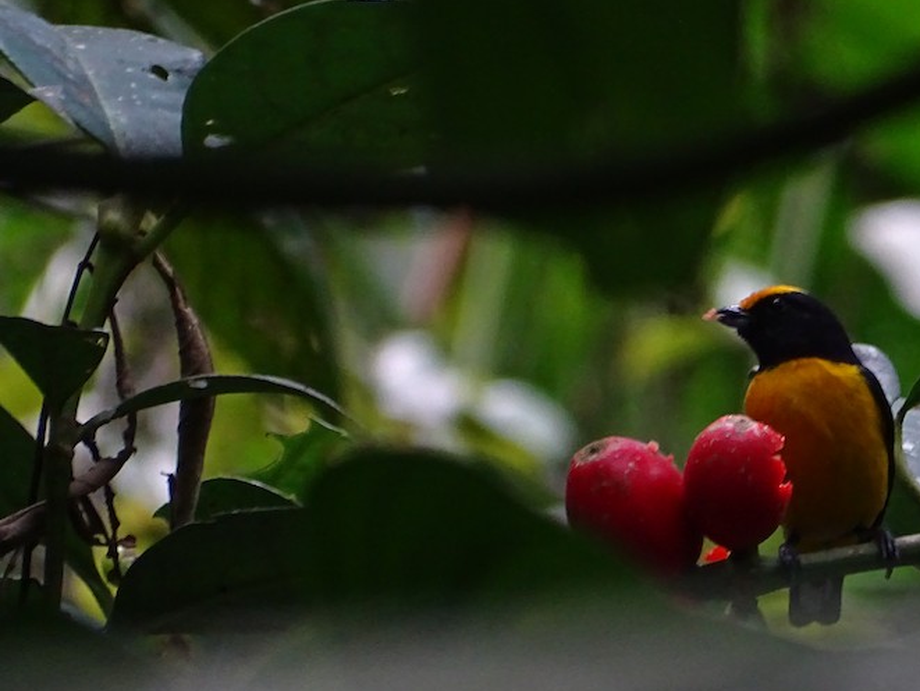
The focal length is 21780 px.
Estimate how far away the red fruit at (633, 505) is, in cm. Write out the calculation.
Edges: (564, 506), (687, 507)
Real size: about 3.3 cm
Size in pixels = sqrt((687 - 564)^2 + (507 - 506)^2) = 123 px
Distance from the camera = focal length * real size / size in pixels = 21780 * 3.3 / 123 = 584.3 cm
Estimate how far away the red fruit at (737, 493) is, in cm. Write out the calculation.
Edges: (738, 415), (738, 554)
Real size: about 3.7 cm
Size in pixels = 554 - 415 = 139 px
Distance from the camera = focal length * real size / size in pixels = 21780 * 3.7 / 139 = 579.8 cm
